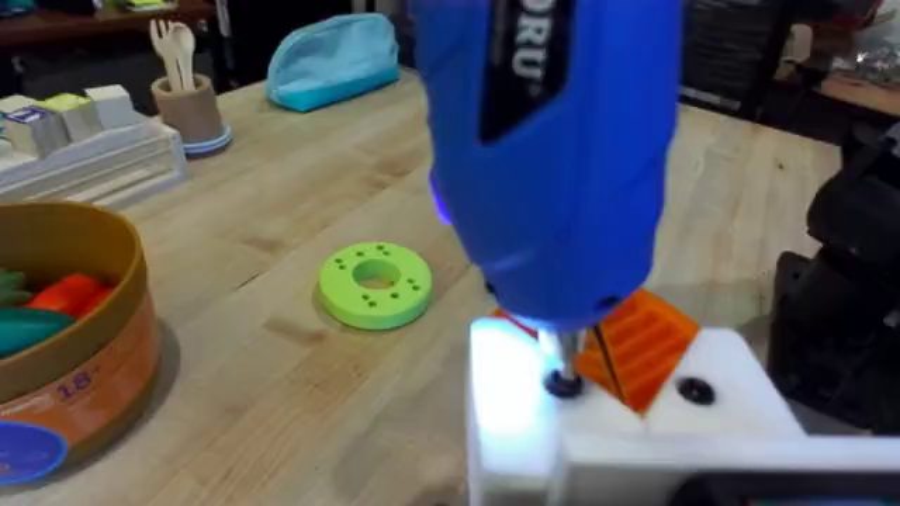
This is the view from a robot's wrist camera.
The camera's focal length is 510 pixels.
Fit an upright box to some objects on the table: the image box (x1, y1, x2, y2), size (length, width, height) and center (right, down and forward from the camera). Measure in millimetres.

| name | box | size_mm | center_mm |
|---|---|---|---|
| green ring | [318, 242, 433, 330] | [84, 79, 21] | [-58, 28, 405] |

